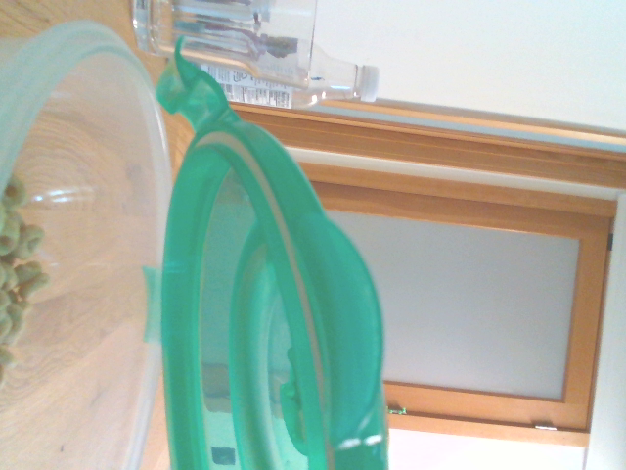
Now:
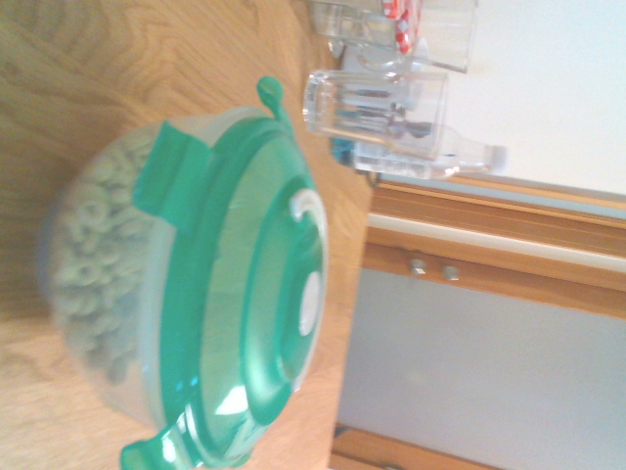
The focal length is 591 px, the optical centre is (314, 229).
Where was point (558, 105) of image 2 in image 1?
[403, 16]
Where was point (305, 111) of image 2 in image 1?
[135, 22]
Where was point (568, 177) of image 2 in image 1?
[407, 93]
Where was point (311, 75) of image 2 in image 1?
out of view
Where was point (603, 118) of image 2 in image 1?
[447, 31]
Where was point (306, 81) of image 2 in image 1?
out of view
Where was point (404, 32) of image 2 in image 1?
out of view
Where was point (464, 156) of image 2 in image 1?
[332, 79]
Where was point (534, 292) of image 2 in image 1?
[364, 204]
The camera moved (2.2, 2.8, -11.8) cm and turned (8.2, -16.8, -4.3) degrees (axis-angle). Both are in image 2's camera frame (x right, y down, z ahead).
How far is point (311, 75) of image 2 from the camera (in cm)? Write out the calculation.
Match in image 1: out of view, so can't triangulate
Estimated depth ≈ 59.9 cm
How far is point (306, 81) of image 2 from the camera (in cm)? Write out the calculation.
Match in image 1: out of view, so can't triangulate
Estimated depth ≈ 59.9 cm
